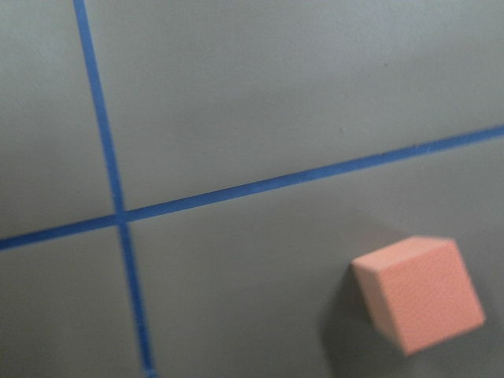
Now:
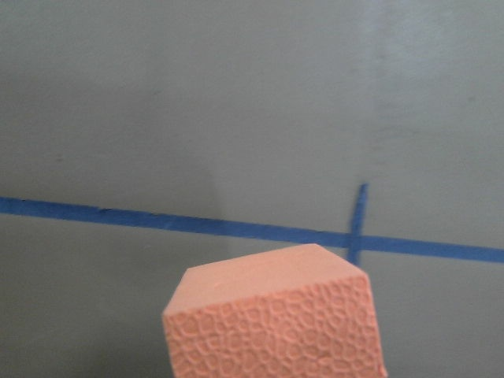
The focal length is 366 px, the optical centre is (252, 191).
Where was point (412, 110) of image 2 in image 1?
out of view
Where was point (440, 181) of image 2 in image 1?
out of view
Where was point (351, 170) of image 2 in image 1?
out of view
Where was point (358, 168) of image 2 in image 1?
out of view
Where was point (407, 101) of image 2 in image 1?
out of view
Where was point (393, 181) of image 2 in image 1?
out of view
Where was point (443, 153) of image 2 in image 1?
out of view
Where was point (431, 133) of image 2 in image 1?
out of view
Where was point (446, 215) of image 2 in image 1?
out of view
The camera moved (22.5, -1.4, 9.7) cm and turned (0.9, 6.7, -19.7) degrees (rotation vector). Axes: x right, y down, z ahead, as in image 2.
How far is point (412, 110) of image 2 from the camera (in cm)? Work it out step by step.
Match in image 1: out of view, so can't triangulate
Depth by eye ≈ 27.9 cm
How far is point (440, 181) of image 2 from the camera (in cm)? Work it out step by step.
Match in image 1: out of view, so can't triangulate
Depth by eye ≈ 28.1 cm
